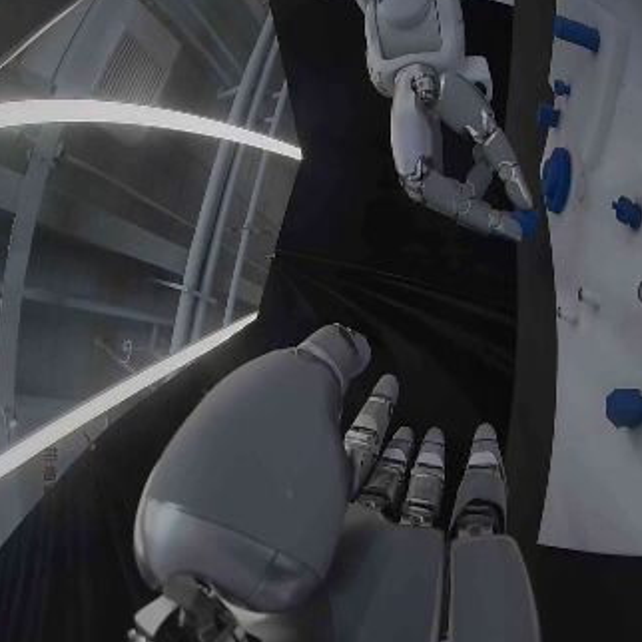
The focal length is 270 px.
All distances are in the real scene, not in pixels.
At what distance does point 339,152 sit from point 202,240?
1.520 metres

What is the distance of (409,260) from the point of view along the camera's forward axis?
1.279m

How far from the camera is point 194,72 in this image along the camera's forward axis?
2.092 m

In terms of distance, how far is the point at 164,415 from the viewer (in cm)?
97.3

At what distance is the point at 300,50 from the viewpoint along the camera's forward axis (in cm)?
118.7

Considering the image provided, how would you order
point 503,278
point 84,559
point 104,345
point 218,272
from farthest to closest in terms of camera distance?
point 218,272
point 104,345
point 503,278
point 84,559

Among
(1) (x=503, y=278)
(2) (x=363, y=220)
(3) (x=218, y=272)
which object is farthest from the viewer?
(3) (x=218, y=272)

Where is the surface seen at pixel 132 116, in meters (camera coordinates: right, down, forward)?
(-1.009, -0.923, 1.130)

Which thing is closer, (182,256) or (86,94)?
(86,94)

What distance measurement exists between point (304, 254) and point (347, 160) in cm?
55.5

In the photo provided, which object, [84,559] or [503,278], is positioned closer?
[84,559]

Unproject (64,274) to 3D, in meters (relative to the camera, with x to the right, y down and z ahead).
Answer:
(-1.966, -0.327, 1.529)

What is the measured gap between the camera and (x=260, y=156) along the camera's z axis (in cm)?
287.5

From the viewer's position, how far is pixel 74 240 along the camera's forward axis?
5.094 feet

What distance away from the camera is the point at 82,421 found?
1123 mm

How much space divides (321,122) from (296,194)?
39.1cm

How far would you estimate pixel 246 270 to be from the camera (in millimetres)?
3099

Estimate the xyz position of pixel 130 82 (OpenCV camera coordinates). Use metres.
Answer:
(-1.554, -1.648, 1.635)

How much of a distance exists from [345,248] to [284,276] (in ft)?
1.232

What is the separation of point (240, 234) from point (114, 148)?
1508 mm

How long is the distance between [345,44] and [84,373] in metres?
2.715

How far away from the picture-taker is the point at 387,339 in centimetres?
111.4

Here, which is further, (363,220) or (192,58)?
(192,58)
